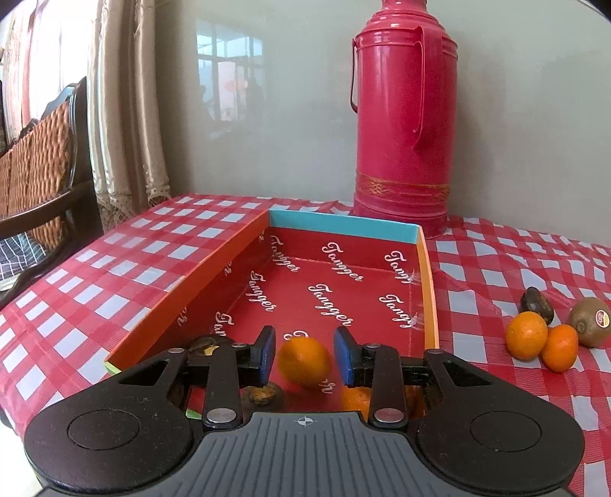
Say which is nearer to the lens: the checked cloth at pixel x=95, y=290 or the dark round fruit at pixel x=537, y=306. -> The dark round fruit.
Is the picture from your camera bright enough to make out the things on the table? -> Yes, the scene is well lit by daylight and the things on the table are clear.
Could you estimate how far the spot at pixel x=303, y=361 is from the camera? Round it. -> 15 cm.
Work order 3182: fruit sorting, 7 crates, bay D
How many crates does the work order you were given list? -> The work order lists 7 crates.
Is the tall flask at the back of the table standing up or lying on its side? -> Standing upright
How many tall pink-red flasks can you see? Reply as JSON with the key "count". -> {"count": 1}
